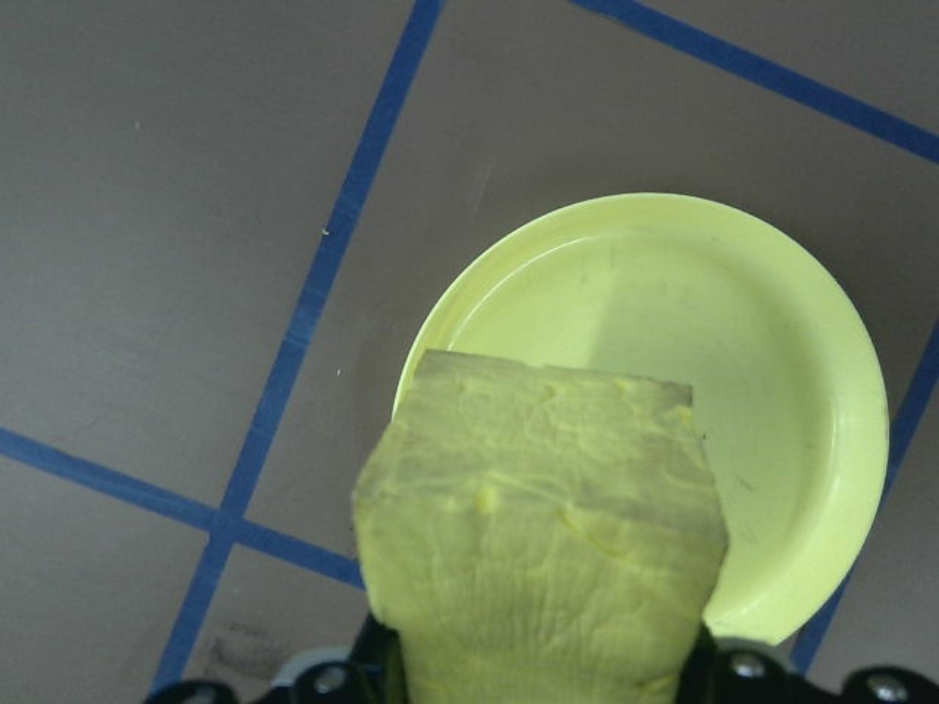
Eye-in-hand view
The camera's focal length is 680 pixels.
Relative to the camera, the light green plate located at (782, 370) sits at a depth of 265 millimeters.
